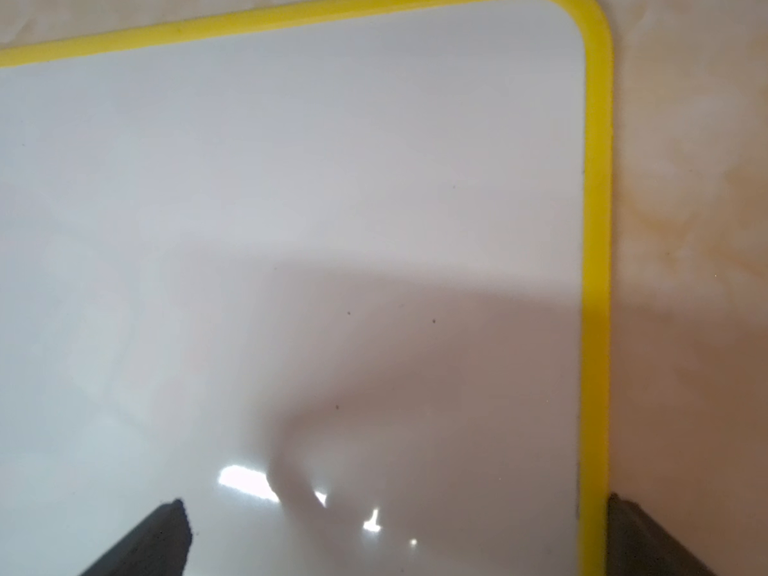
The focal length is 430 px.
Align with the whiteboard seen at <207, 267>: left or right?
Left

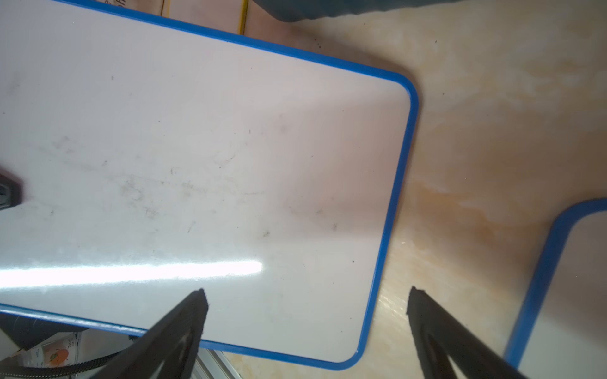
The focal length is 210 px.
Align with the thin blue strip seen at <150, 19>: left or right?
Left

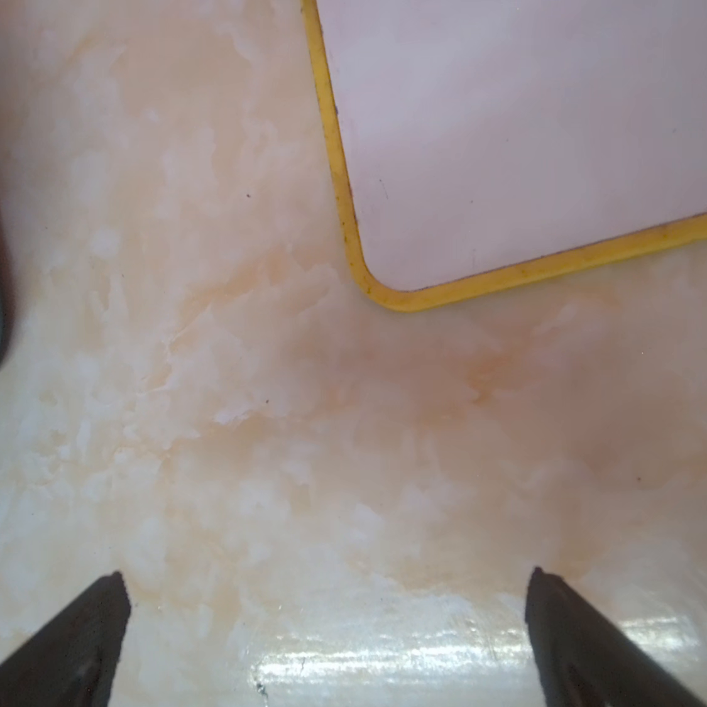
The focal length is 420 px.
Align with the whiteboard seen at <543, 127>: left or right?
Right

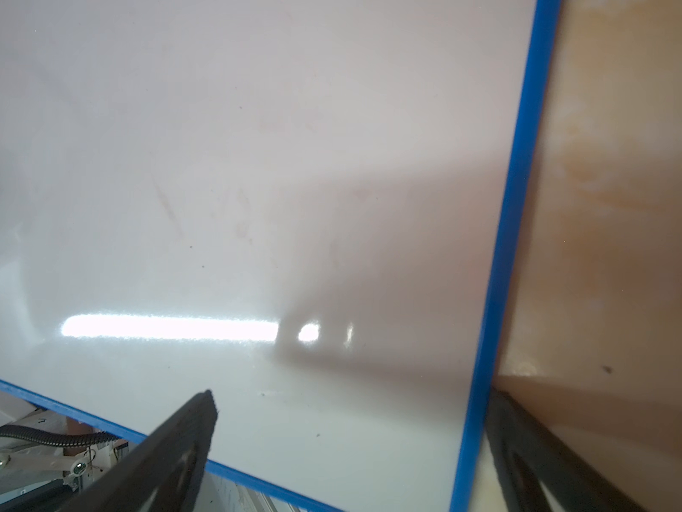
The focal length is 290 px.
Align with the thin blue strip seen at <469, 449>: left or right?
Right

